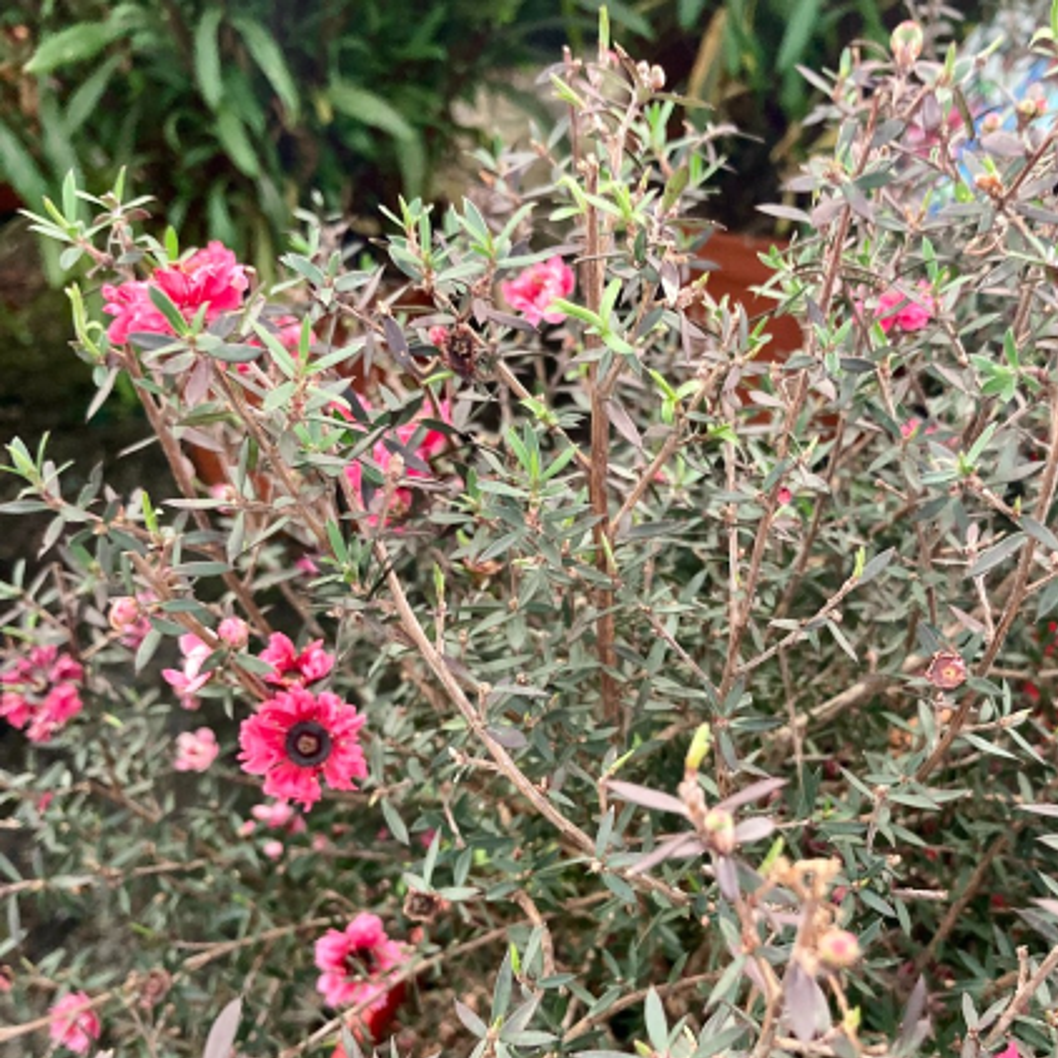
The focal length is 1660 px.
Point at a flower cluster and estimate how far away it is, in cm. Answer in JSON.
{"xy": [181, 289], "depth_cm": 29.2}
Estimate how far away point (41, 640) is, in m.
0.37
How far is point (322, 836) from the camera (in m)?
0.40
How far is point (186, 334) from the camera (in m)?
0.28
